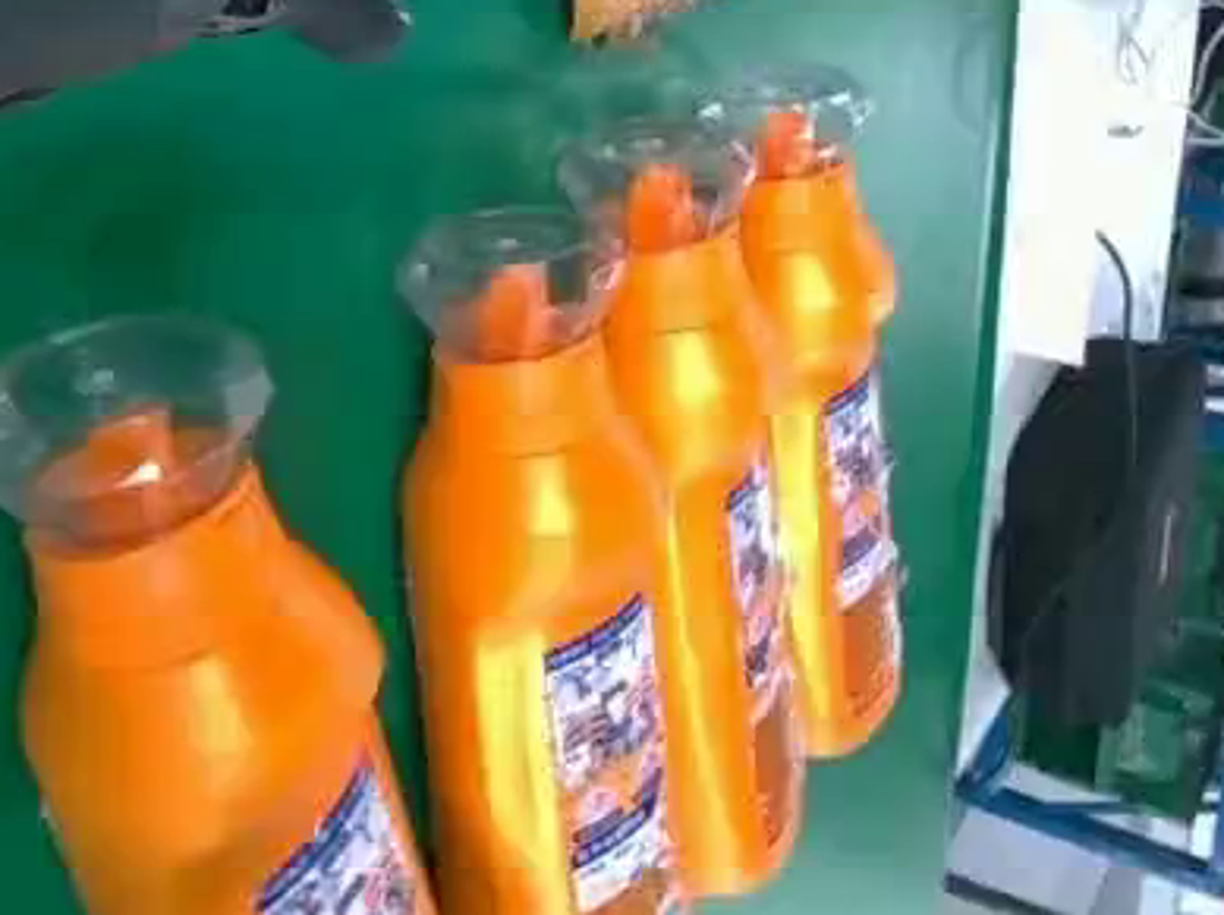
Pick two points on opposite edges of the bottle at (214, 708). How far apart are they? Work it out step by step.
True span ≈ 7.5 cm
Opposite edges: (31, 754), (379, 667)
Apparent span = √((379 - 31)² + (754 - 667)²) = 359 px
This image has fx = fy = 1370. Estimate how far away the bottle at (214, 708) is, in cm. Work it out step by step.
Distance from the camera = focal length × true span / apparent span = 1370 × 7.5 / 359 = 28.6 cm
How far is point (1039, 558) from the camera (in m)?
0.97
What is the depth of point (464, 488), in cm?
37.7
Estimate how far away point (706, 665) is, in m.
0.45
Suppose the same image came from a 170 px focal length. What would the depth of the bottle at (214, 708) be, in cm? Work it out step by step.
Distance from the camera = focal length × true span / apparent span = 170 × 7.5 / 359 = 3.6 cm
